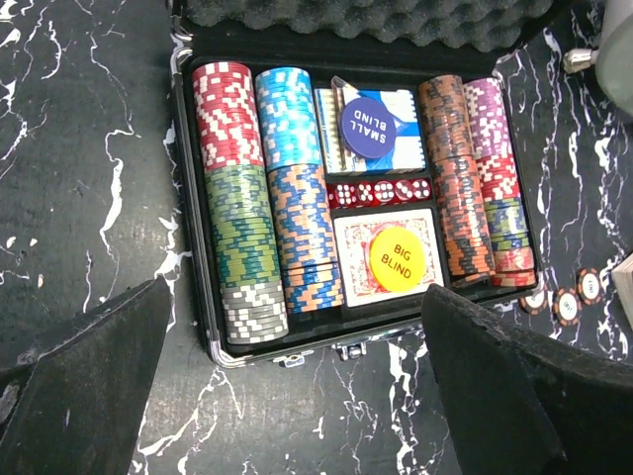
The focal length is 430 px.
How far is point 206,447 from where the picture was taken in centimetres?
28.3

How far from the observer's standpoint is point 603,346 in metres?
0.473

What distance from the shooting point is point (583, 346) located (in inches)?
18.08

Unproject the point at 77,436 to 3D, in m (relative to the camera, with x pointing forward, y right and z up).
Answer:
(0.088, -0.051, -0.042)

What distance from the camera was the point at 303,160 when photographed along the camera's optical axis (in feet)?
0.929

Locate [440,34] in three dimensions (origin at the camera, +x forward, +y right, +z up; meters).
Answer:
(0.344, 0.099, 0.162)

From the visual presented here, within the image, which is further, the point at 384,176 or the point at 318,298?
the point at 384,176

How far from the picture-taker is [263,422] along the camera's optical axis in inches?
11.90

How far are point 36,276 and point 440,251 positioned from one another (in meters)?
0.289

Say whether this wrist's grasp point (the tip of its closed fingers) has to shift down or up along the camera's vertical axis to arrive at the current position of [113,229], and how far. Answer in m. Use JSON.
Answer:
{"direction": "up", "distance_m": 0.025}

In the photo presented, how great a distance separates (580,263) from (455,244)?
215 millimetres

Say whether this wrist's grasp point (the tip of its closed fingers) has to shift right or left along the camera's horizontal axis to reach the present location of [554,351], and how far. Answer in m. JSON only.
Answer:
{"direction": "right", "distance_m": 0.057}

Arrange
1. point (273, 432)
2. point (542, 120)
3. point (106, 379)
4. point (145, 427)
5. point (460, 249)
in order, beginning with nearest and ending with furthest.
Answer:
point (106, 379)
point (145, 427)
point (273, 432)
point (460, 249)
point (542, 120)

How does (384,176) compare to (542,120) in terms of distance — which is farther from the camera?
(542,120)

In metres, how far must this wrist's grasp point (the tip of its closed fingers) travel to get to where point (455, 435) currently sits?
0.066

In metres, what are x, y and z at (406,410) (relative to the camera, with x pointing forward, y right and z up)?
(0.355, 0.075, -0.143)

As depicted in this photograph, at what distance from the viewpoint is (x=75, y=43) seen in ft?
0.897

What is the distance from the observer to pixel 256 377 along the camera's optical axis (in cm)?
30.3

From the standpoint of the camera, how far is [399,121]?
0.339 m

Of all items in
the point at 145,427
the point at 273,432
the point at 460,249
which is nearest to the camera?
the point at 145,427

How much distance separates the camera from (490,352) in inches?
3.85

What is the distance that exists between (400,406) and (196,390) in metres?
0.169

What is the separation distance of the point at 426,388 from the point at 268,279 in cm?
19.1

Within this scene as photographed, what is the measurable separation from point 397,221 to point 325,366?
0.125m

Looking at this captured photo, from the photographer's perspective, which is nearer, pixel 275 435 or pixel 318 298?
pixel 318 298

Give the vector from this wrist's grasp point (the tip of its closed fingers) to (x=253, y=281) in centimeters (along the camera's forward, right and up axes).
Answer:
(11.0, -3.0, -0.8)

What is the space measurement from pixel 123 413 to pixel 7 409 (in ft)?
0.159
